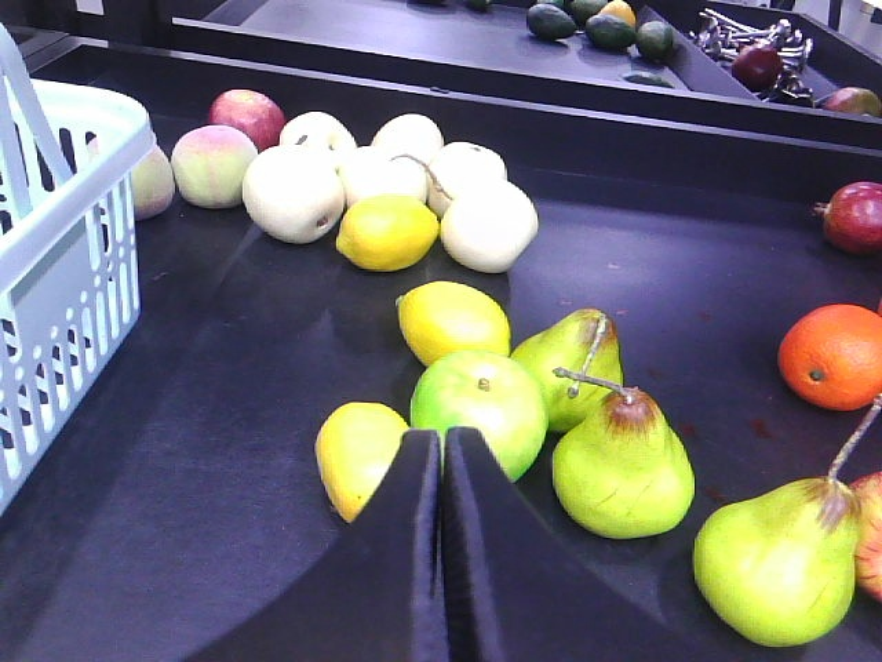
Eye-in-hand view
From the tips of the fingers, how far forward along the approach axis is the basket, in millimeters? Tell me briefly. -> Depth-wise, along the approach, the basket lies in front of the fingers by 251 mm.
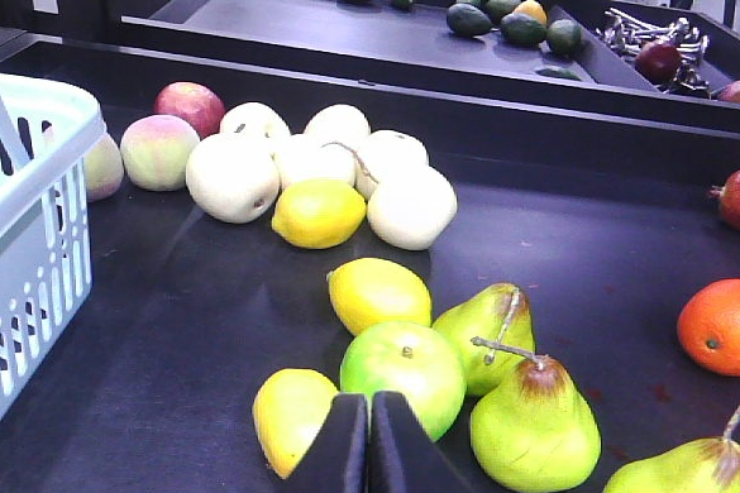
From the tips of the fingers, how far forward along the approach axis is the basket, in millimeters? Tell me briefly. -> Depth-wise, along the approach, the basket lies in front of the fingers by 349 mm.
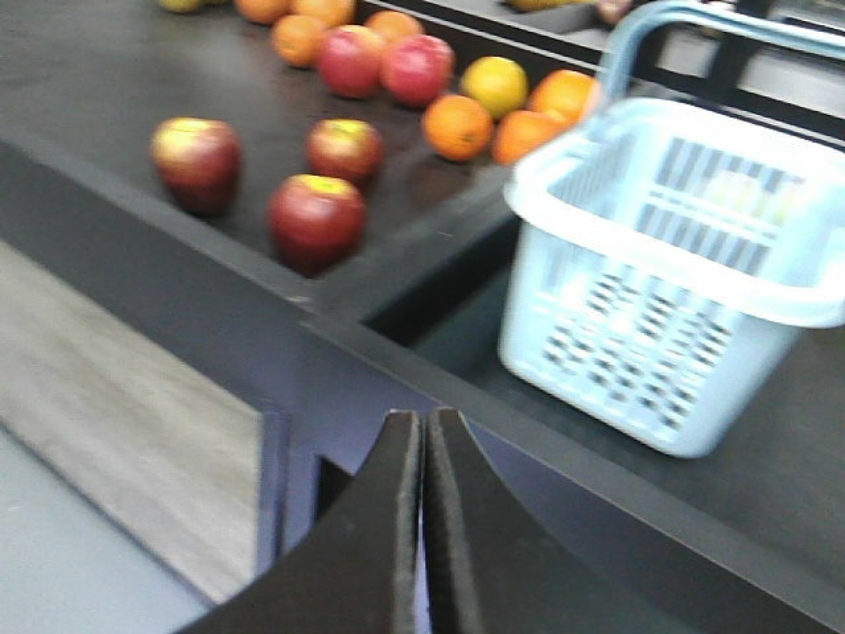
From the tips of the fingers, how far forward along the approach axis is the handle, in millimeters? Tell me briefly. -> Depth-wise, along the approach, the handle lies in front of the fingers by 310 mm.
